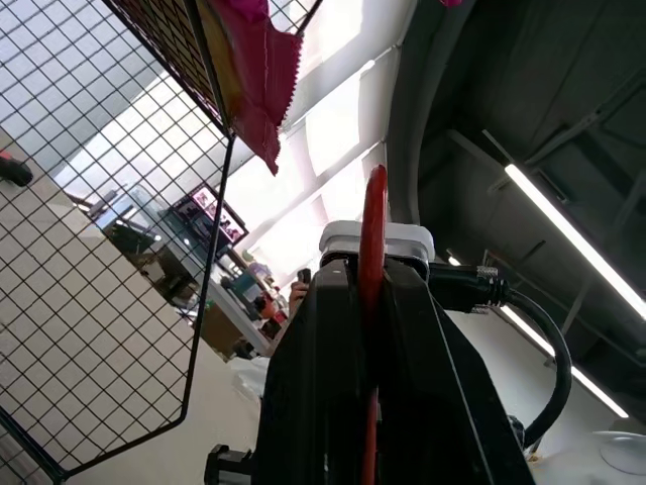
1. Compare the depth of the spot at (212, 99) and the spot at (375, 269); which is closer to the camera?
the spot at (375, 269)
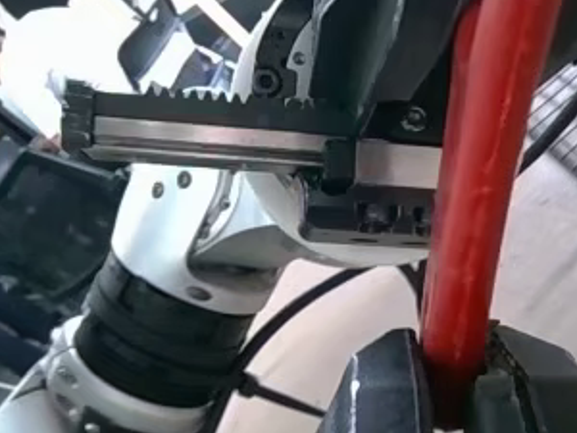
2. Compare the depth of the spot at (526, 364) and the spot at (535, 289); which is closer to the camera?
the spot at (526, 364)
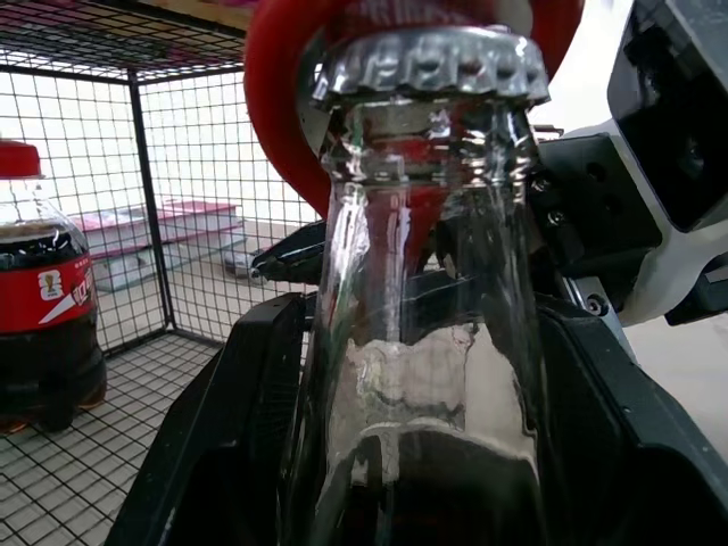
3. Compare the depth of the spot at (98, 61) and the spot at (55, 17); which is closer to the camera?
the spot at (55, 17)
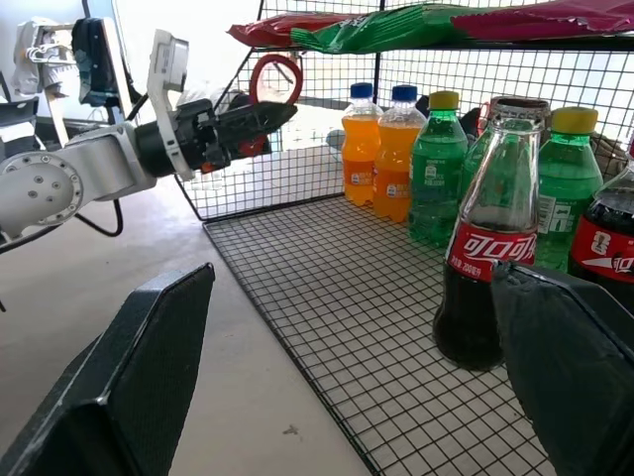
4. Compare the depth of the spot at (192, 141) and the bottle at pixel (492, 238); which is closer to the camera?
the bottle at pixel (492, 238)
